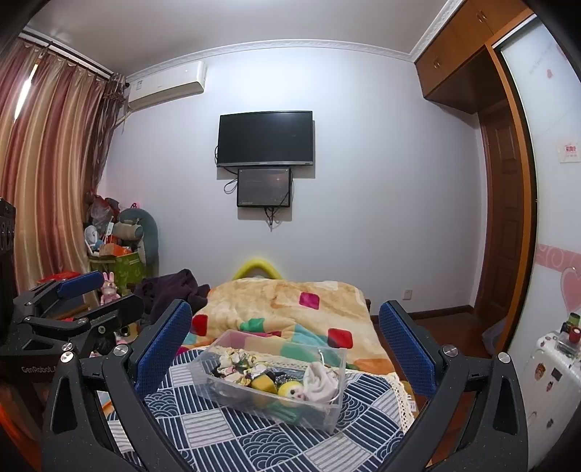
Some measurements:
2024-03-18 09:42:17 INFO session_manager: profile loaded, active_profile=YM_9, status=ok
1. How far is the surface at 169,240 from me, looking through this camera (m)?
Estimated at 1.76 m.
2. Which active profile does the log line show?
The active profile is YM_9.
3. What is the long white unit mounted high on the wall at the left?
It is an air conditioner.
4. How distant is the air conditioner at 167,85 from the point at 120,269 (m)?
It's about 1.62 m.
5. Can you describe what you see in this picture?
I see my open gripper in a bedroom, facing a bed with colourful bedding and a clear plastic bin of assorted items, with screens mounted on the pale wall behind it.
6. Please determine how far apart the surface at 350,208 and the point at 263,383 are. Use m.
About 1.51 m, straight-line.
